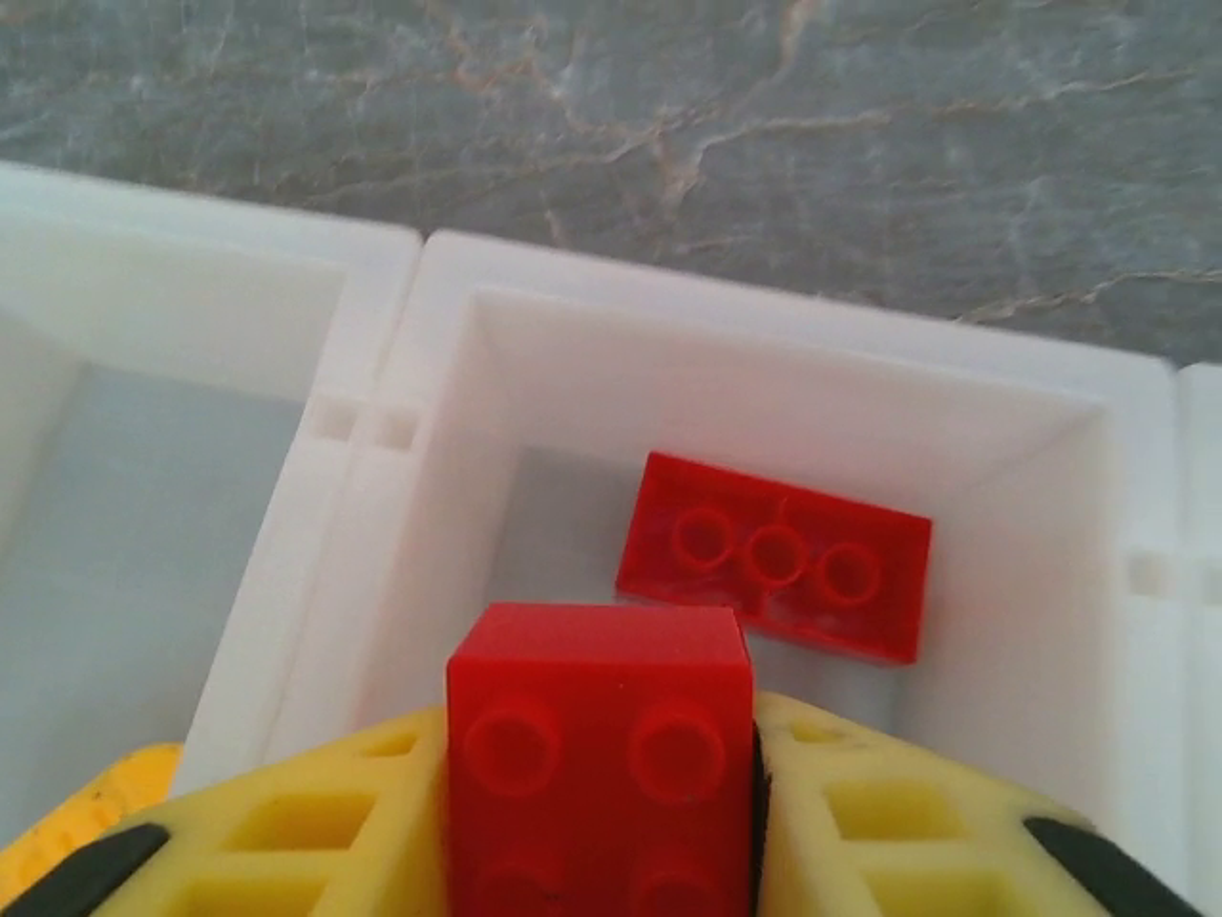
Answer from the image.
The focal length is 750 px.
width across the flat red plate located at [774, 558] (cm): 3
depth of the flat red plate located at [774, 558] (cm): 16
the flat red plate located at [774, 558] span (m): 0.06
